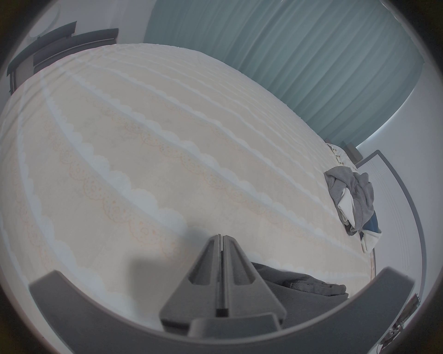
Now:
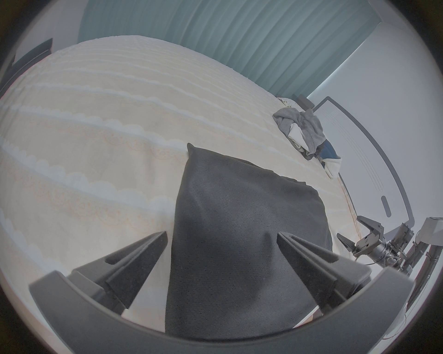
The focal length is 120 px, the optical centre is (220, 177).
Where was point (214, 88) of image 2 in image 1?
[269, 132]
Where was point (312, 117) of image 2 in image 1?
[367, 184]
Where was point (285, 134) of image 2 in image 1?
[335, 202]
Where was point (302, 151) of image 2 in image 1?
[347, 224]
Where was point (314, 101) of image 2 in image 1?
[363, 153]
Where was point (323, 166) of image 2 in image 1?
[361, 238]
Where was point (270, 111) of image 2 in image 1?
[323, 167]
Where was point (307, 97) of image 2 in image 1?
[356, 147]
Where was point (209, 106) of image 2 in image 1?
[260, 164]
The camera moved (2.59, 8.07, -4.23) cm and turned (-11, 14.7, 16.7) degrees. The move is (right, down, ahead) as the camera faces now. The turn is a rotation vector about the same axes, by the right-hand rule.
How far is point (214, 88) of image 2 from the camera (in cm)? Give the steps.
In image 1: (269, 132)
Lens distortion: too large to triangulate
Estimated depth ≈ 30.2 cm
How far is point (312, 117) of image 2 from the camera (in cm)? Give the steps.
In image 1: (367, 184)
Lens distortion: too large to triangulate
Estimated depth ≈ 38.0 cm
